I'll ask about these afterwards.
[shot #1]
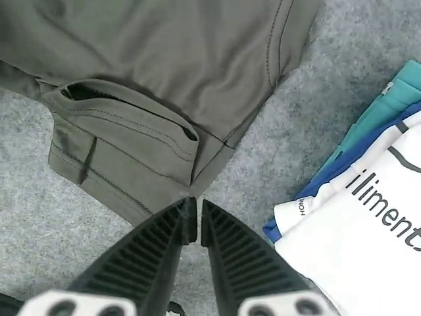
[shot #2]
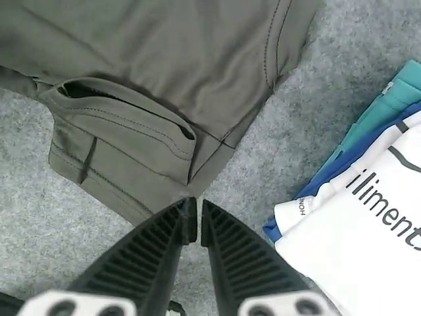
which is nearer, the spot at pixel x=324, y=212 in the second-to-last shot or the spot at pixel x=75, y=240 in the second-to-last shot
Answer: The spot at pixel x=324, y=212 in the second-to-last shot.
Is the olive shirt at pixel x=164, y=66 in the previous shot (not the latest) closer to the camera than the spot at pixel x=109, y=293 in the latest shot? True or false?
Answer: False.
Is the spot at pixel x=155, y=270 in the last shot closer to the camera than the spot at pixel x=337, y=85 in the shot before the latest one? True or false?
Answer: True.
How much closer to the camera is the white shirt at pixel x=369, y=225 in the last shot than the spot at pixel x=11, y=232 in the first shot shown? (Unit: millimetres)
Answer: 49 mm.
